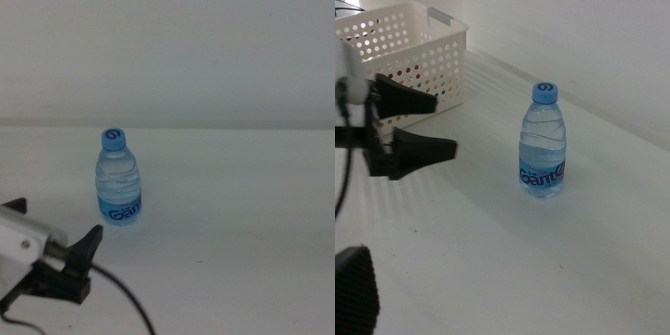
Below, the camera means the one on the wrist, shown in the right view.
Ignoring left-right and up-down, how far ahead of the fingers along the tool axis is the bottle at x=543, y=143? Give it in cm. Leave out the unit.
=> 41.9
